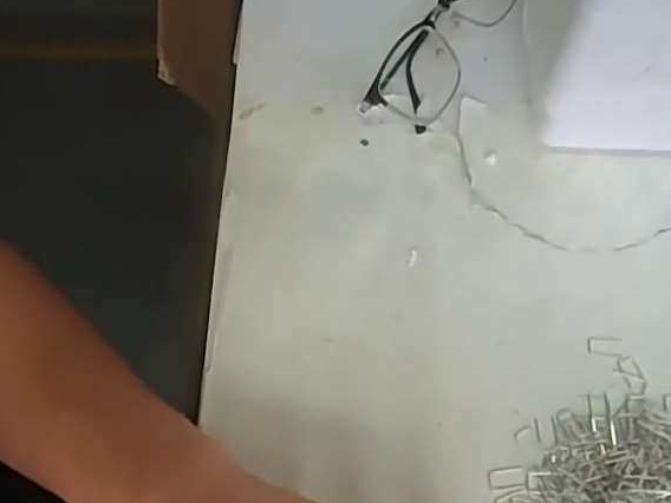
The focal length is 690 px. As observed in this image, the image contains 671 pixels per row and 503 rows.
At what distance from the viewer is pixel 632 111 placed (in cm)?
32.7

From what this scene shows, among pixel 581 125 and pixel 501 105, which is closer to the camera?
pixel 581 125

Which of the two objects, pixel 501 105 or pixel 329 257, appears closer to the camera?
pixel 329 257

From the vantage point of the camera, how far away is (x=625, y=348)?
1.029 feet

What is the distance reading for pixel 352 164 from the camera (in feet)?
1.198

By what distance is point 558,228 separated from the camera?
1.131 feet

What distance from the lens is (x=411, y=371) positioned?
12.60 inches

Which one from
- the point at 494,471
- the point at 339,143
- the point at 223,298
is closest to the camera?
the point at 494,471

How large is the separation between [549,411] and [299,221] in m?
0.152

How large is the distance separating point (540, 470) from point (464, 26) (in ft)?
0.817

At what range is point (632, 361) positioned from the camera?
1.023ft

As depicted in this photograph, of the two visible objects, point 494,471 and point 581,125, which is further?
point 581,125

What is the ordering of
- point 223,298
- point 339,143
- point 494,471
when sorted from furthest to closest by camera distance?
point 339,143, point 223,298, point 494,471

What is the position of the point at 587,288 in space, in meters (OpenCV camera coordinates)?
(0.123, 0.018, 0.330)

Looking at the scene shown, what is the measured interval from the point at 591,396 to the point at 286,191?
0.591 ft

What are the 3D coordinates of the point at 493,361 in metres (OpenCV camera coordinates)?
(0.074, 0.052, 0.319)

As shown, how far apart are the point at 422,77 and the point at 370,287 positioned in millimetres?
132

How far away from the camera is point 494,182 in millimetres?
360

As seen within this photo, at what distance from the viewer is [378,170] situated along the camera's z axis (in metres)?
0.364

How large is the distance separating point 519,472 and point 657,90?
0.185 metres

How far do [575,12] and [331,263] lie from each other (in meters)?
0.158

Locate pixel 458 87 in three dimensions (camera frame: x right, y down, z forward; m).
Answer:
(0.068, -0.090, 0.376)

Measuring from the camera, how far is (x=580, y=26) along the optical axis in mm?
279
